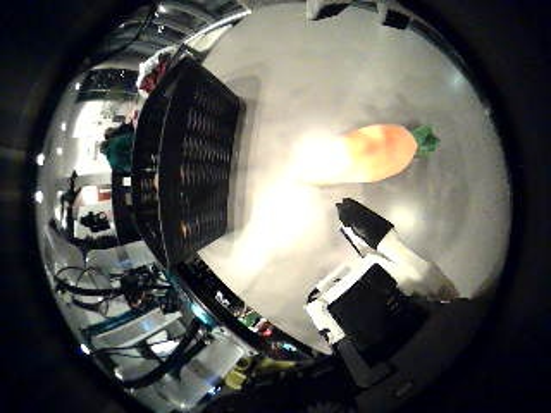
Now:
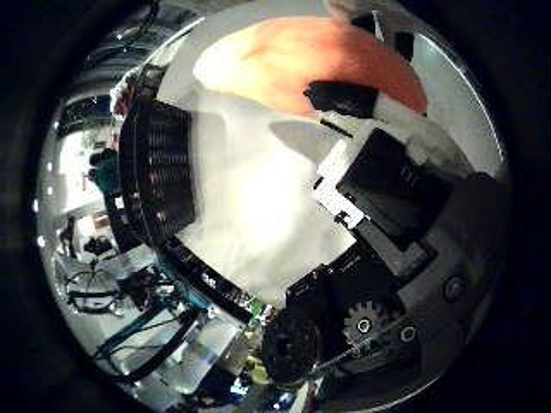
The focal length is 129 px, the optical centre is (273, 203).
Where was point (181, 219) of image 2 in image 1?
[209, 233]
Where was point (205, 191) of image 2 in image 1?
[250, 206]
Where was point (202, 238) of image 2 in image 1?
[228, 256]
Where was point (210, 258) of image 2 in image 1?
[233, 280]
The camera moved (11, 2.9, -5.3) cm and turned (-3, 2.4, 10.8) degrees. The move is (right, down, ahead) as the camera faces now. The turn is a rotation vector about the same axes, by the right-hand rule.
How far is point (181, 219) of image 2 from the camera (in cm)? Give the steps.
Same point in image 1: (209, 233)
Lens distortion: too large to triangulate
Depth by eye ≈ 27.6 cm
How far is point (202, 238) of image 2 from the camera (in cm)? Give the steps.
Same point in image 1: (228, 256)
Lens distortion: too large to triangulate
Depth by eye ≈ 33.6 cm
